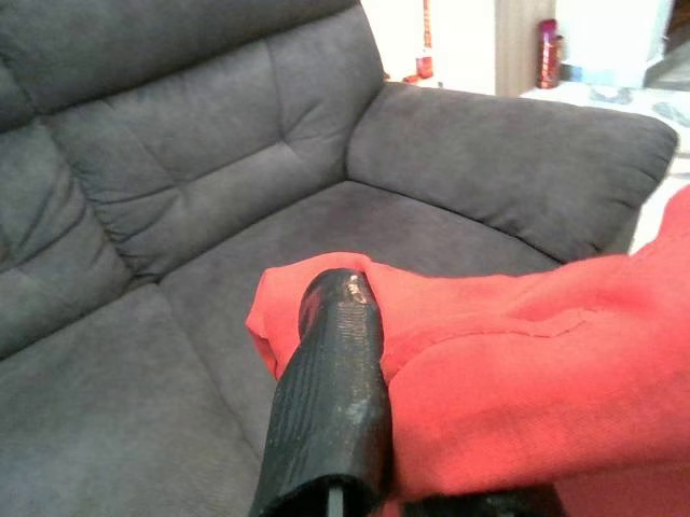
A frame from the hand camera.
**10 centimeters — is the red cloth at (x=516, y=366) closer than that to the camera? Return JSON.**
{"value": true}

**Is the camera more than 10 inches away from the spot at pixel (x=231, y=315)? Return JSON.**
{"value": true}

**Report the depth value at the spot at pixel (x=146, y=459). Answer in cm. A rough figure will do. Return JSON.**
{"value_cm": 48}

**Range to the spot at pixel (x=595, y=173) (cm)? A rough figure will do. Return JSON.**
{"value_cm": 61}

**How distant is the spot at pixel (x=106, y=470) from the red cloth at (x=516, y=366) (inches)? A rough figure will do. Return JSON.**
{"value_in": 22}

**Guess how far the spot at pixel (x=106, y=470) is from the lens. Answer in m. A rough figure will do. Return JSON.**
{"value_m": 0.48}

